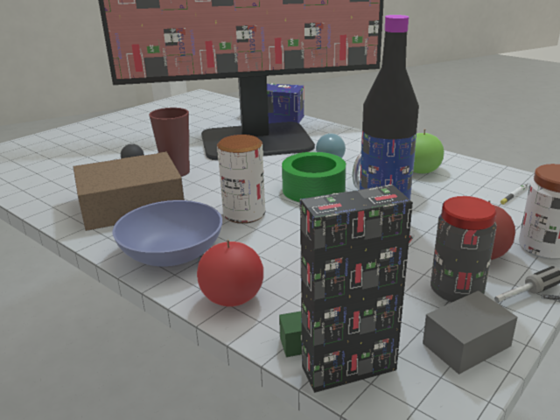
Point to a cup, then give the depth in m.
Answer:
[172, 136], 0.951 m

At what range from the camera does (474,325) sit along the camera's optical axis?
0.548 metres

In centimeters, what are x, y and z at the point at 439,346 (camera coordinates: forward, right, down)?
(55.9, 16.7, 14.2)

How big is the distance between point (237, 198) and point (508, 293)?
39.7 cm

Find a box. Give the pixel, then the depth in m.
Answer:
(353, 283), 0.482 m

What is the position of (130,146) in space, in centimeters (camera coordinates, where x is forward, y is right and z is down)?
(102.2, -27.4, -11.7)

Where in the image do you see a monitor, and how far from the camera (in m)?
(241,51), 1.054 m

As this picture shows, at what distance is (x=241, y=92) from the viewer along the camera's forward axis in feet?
3.609

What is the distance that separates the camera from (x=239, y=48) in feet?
3.447

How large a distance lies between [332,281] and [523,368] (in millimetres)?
240

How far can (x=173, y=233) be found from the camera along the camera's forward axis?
31.62 inches

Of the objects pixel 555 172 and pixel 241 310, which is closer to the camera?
pixel 241 310

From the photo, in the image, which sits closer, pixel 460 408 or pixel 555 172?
pixel 460 408

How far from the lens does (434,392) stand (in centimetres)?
52.3

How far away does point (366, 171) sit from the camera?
2.500ft

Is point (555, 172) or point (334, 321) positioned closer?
point (334, 321)

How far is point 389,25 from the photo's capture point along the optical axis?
0.678m

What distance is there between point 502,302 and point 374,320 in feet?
0.736

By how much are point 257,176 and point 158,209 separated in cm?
15.2

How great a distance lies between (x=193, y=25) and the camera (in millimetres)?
1017

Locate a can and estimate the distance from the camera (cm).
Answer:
(241, 178), 79.7 cm
